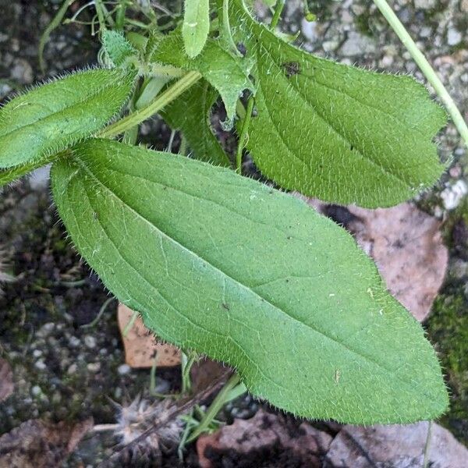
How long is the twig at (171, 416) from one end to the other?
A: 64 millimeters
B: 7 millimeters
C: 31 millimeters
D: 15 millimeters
C: 31 millimeters
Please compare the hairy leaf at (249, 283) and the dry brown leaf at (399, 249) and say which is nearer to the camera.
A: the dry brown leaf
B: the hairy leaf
B: the hairy leaf
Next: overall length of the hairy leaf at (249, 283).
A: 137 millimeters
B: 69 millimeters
B: 69 millimeters
